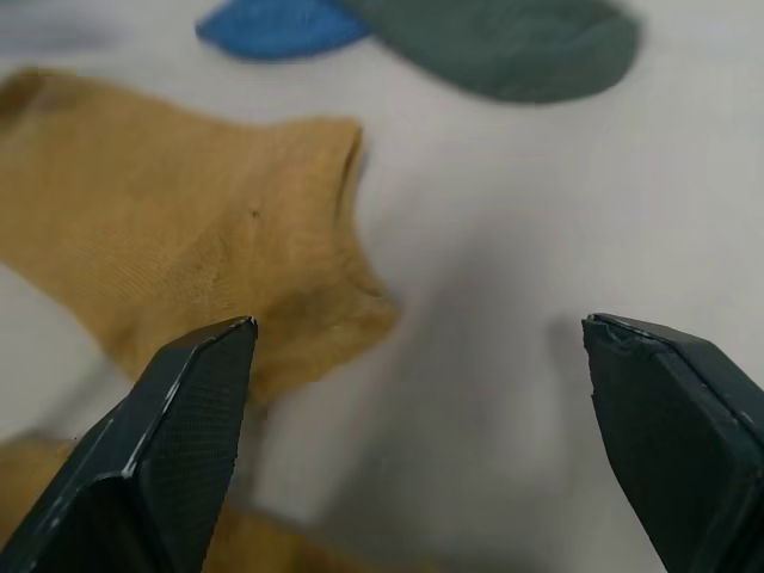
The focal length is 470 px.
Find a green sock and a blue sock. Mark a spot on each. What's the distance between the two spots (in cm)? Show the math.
Green sock: pixel (516, 50), depth ≈ 17.3 cm
Blue sock: pixel (251, 29), depth ≈ 18.8 cm
Offset in the image plane ≈ 10.4 cm
Depth offset = 18.8 − 17.3 = 1.5 cm
Total distance = √(offset in the image plane² + depth offset²) = √(10.4² + 1.5²) = 10.5 cm
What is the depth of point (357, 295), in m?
0.12
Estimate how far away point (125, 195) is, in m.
0.14
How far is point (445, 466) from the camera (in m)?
0.10
